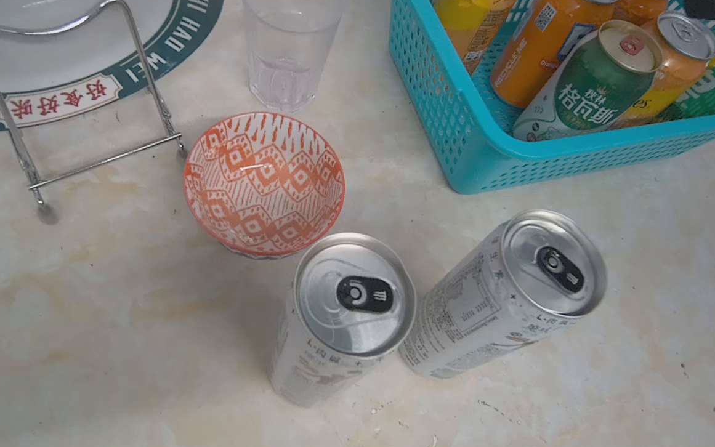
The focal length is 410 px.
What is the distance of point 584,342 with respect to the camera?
1.203 feet

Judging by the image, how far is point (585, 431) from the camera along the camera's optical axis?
1.084 feet

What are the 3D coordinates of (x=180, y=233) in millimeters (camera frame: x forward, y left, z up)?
(310, 140, -8)

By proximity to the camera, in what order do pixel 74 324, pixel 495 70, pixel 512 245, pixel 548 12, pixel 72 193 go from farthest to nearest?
1. pixel 495 70
2. pixel 548 12
3. pixel 72 193
4. pixel 74 324
5. pixel 512 245

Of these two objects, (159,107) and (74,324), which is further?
(159,107)

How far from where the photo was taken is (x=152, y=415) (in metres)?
0.25

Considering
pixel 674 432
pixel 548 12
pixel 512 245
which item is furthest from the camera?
pixel 548 12

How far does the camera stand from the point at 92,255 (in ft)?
0.93

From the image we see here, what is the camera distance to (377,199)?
0.38 m

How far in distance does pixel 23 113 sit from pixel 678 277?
56.8 centimetres

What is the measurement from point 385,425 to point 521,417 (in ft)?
0.35

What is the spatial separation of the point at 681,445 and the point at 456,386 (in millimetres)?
183

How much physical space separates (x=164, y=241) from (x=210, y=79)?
0.17 m

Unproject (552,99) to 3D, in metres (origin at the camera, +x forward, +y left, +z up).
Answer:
(0.394, -0.166, 0.100)

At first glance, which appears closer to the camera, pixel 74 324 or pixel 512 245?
pixel 512 245

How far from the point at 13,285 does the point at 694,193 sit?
638mm

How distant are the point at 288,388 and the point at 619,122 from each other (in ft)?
1.25

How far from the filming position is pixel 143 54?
26.2 cm

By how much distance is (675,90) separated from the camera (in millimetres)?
398

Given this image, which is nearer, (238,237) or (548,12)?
(238,237)

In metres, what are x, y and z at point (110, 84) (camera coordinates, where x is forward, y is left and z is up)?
(0.299, 0.190, 0.100)

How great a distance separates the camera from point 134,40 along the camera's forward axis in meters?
0.25

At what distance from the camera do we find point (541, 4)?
401 millimetres
